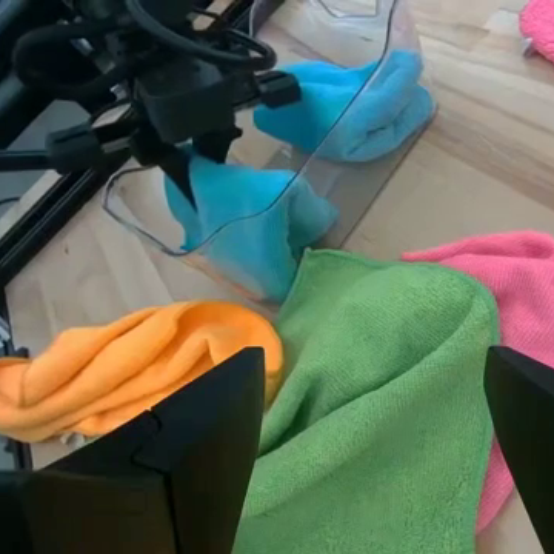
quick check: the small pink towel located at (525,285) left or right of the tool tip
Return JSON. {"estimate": "right"}
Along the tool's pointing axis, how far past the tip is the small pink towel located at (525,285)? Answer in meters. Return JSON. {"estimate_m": 0.15}
